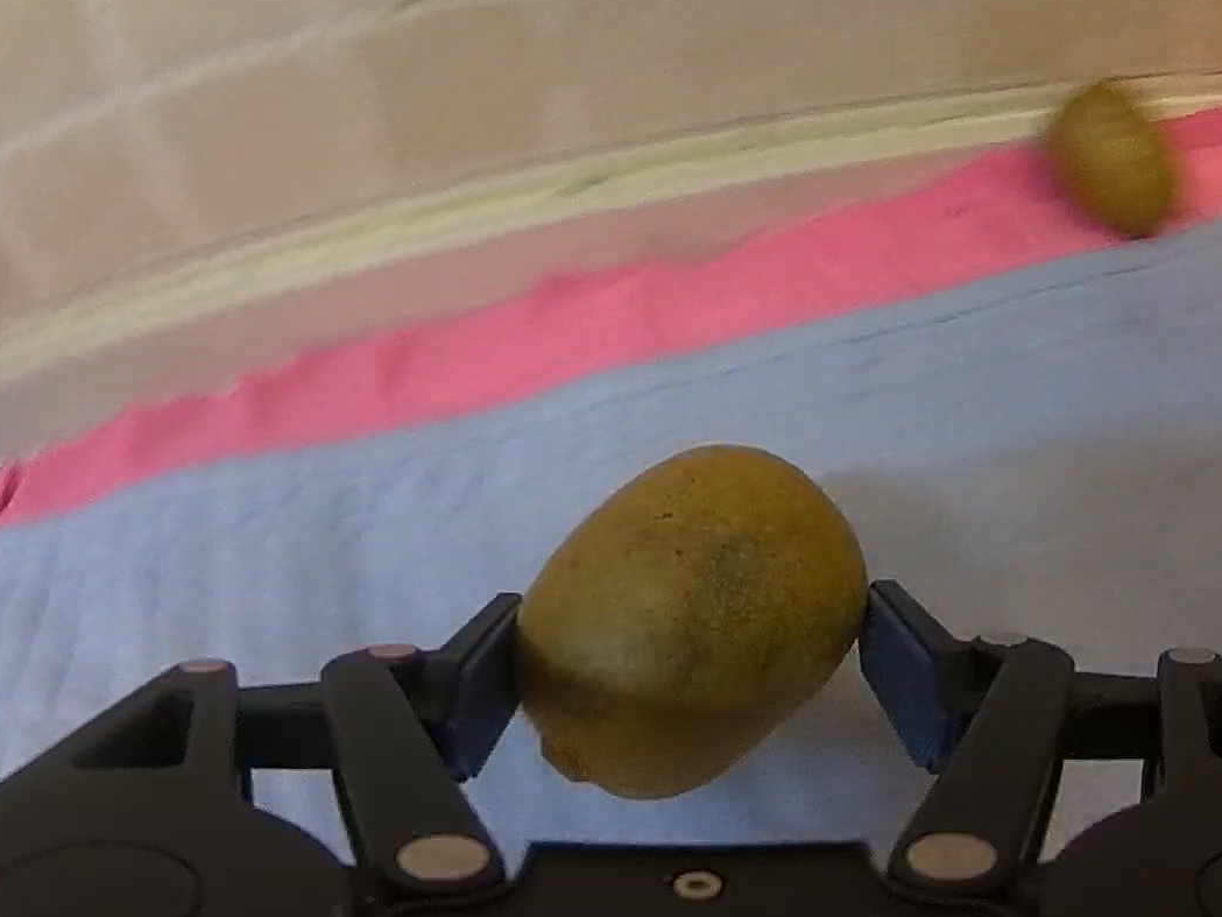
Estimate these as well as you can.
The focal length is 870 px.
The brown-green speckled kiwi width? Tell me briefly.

Probably around 6.2 centimeters.

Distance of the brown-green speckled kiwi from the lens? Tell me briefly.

Depth: 12.3 centimeters.

